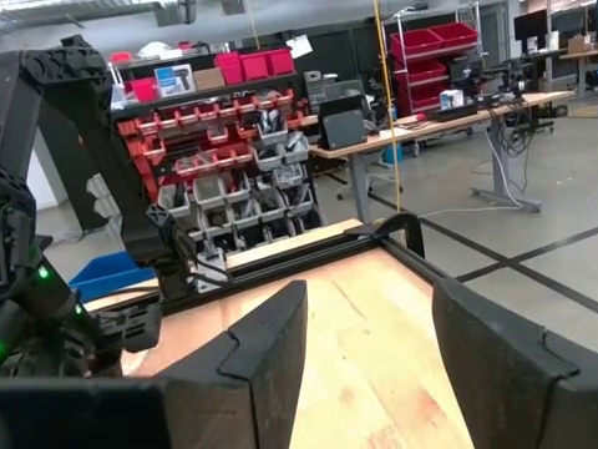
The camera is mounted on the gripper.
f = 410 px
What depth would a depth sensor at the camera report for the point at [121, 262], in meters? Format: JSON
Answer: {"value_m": 2.48}
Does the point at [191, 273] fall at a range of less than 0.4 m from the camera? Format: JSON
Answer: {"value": false}
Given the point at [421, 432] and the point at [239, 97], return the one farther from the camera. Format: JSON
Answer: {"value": "point at [239, 97]"}
